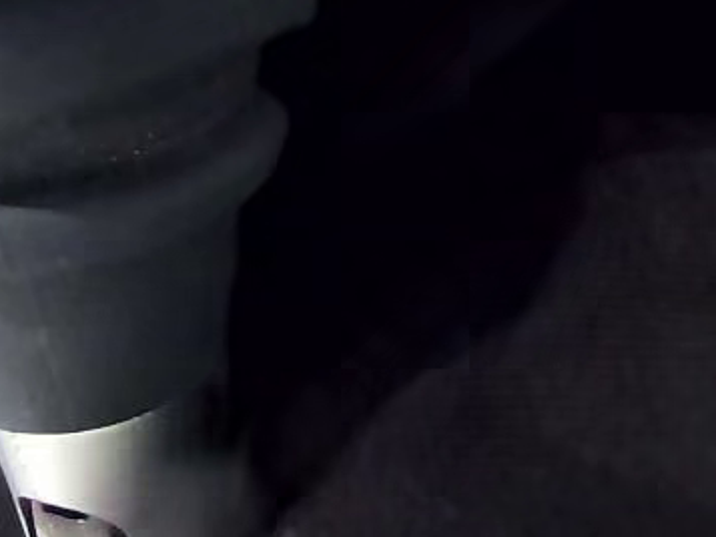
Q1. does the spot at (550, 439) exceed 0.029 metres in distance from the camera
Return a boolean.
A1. true

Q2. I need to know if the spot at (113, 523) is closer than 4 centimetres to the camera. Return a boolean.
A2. false

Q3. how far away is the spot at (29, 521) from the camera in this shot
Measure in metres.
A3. 0.068 metres

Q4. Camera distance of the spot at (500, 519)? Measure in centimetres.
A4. 6.1 centimetres

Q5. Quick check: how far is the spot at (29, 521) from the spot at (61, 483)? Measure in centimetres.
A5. 1.1 centimetres

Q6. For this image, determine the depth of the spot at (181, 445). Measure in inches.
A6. 2.6 inches

